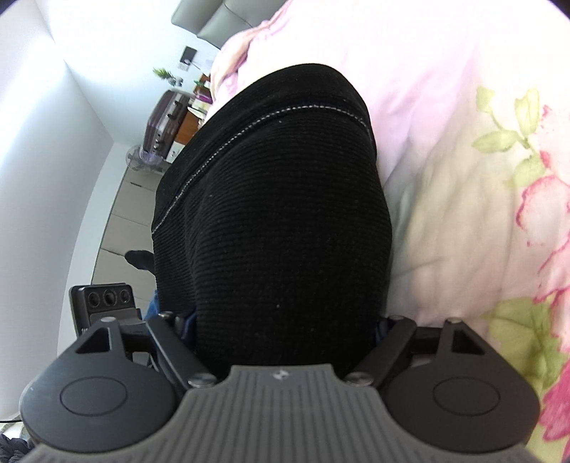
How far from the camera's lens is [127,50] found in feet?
4.483

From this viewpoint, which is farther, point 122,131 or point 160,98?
point 122,131

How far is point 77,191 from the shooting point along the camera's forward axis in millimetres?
2334

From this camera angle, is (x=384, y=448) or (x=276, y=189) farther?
(x=276, y=189)

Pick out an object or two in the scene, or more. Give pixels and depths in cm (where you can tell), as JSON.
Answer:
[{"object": "purple suitcase", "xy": [165, 120], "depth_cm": 182.2}, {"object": "dark sock", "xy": [139, 259]}]

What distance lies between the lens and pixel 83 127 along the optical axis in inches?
84.16

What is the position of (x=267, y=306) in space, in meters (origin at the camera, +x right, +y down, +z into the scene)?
(-0.006, 0.022, 0.087)

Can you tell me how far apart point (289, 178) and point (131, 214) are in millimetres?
3433

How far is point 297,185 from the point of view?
0.095m

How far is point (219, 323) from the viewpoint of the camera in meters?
0.089

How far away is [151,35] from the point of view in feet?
4.059

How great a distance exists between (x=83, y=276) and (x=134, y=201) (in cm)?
114.9

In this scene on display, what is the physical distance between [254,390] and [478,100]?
0.589 ft

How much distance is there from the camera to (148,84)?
1.783 meters

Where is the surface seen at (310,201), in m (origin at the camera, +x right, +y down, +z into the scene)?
(0.009, -0.014, 0.093)

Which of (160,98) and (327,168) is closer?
(327,168)

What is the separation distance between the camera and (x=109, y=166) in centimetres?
279.7

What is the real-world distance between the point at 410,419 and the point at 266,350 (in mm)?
53
